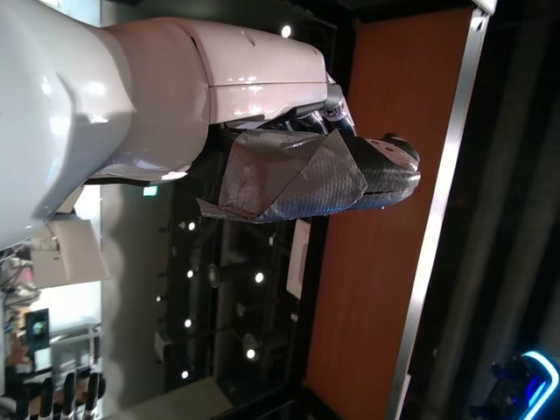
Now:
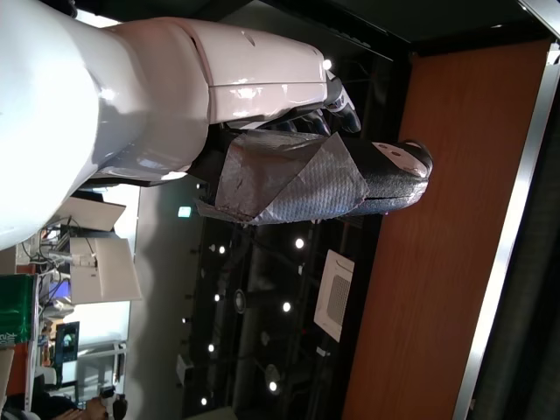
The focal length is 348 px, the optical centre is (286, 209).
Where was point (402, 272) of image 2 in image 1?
[354, 232]
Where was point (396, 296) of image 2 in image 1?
[349, 254]
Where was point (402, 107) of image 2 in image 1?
[348, 74]
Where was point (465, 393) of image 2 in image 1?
[409, 333]
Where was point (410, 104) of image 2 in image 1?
[355, 71]
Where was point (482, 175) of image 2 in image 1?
[419, 136]
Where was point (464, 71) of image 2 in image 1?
[401, 37]
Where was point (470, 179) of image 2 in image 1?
[409, 141]
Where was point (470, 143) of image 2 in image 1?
[408, 107]
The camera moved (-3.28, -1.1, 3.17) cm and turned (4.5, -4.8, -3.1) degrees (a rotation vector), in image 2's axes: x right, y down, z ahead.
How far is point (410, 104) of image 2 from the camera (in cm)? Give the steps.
In image 1: (355, 71)
Lens distortion: small
Corrected for the turn = (355, 71) rotated by (-4.5, 4.8, 3.1) degrees = (390, 104)
Disparity in x = 390 - 410 = -20 px
Pixels from centre = 390 - 286 = 104 px
Depth = (focal length * move right - pixels from centre * move ahead) / disparity = (348 * (-3.28) - 104 * 3.17) / (-20) = (-1141.44 - 329.68) / (-20) = -1471.12 / (-20) = 73.6 cm
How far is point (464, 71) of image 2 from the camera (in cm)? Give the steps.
In image 1: (401, 37)
Lens distortion: small
Corrected for the turn = (401, 37) rotated by (-4.5, 4.8, 3.1) degrees = (438, 72)
Disparity in x = 438 - 464 = -26 px
Pixels from centre = 438 - 286 = 152 px
Depth = (focal length * move right - pixels from centre * move ahead) / disparity = (348 * (-3.28) - 152 * 3.17) / (-26) = (-1141.44 - 481.84) / (-26) = -1623.28 / (-26) = 62.4 cm
